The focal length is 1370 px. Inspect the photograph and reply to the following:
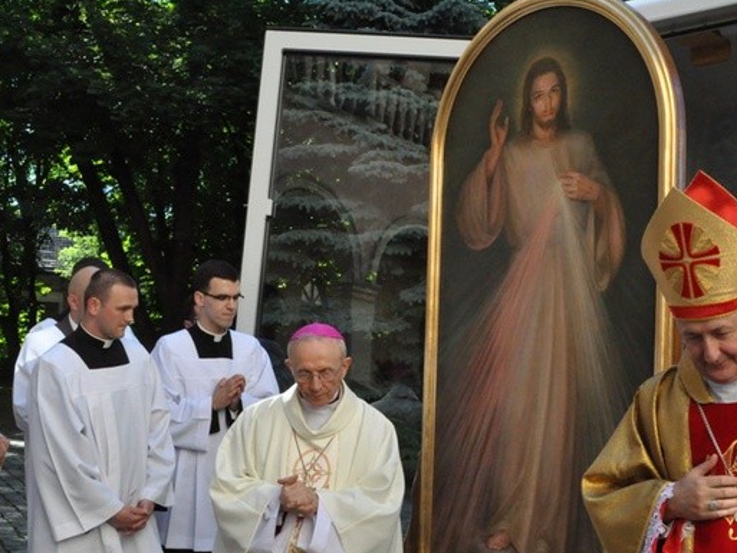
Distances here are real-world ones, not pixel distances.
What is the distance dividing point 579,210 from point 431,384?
3.73 ft

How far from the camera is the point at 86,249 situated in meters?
40.8

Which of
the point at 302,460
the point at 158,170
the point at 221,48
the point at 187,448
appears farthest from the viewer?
the point at 158,170

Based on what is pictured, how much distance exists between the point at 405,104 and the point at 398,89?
0.09 meters

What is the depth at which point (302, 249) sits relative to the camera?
24.9 feet

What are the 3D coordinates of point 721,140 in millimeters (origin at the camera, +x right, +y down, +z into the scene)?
(1653, -638, 6392)

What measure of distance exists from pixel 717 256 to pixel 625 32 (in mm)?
1863

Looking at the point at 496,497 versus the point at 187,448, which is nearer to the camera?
the point at 496,497

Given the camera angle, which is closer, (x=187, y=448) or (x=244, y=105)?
(x=187, y=448)

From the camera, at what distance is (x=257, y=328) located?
7.60m

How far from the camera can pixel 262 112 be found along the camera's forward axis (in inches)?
296

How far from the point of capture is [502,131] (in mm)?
5925

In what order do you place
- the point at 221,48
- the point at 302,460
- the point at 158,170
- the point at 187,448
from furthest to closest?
the point at 158,170
the point at 221,48
the point at 187,448
the point at 302,460

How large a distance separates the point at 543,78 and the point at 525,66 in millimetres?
127

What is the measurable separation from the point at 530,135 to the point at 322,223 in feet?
6.80

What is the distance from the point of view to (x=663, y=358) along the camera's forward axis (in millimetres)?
4991

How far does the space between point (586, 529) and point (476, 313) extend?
1.08 metres

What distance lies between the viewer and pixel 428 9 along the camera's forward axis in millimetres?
14654

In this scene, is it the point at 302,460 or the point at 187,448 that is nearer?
the point at 302,460

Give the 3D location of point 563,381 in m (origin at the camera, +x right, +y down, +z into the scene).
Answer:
(0.79, 0.43, 5.52)

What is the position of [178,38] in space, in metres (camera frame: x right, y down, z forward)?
(-2.70, -3.39, 19.57)

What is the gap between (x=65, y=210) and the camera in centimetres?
2439

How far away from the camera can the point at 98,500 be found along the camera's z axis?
593cm
